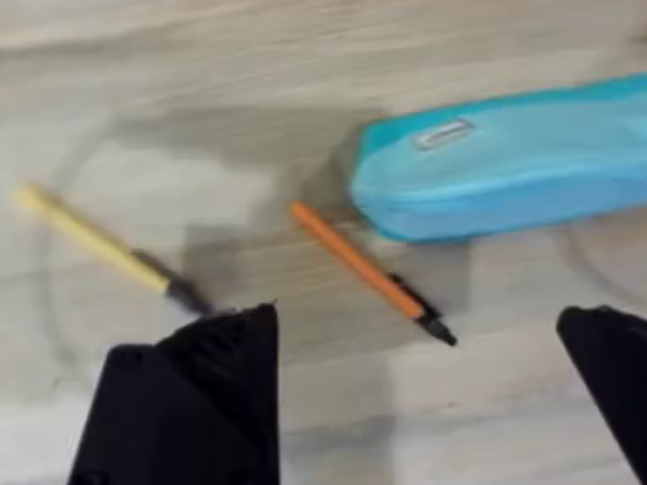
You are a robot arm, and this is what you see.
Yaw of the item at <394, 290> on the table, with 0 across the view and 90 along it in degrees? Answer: 41°
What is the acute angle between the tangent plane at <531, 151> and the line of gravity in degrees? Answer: 34°
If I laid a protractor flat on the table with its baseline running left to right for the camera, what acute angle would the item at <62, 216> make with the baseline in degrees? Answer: 34°
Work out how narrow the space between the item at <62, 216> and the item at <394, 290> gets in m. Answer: 0.079 meters
